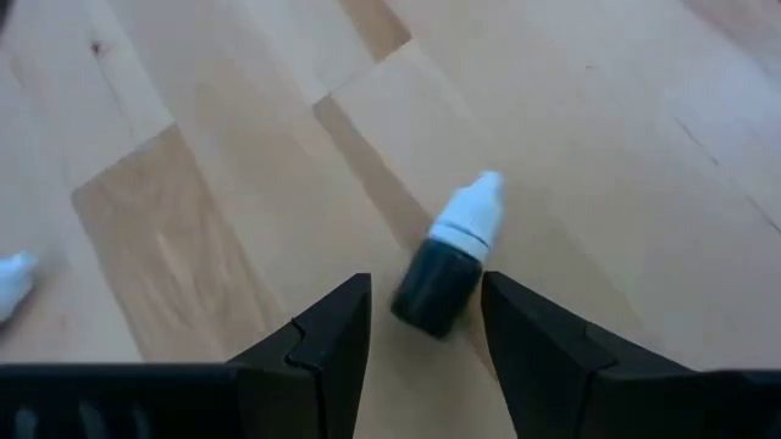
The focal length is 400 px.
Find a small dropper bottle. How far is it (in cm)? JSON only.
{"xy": [437, 285], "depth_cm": 10.0}
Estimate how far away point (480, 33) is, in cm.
13.4
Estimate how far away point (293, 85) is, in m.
0.139
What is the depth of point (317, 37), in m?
0.142
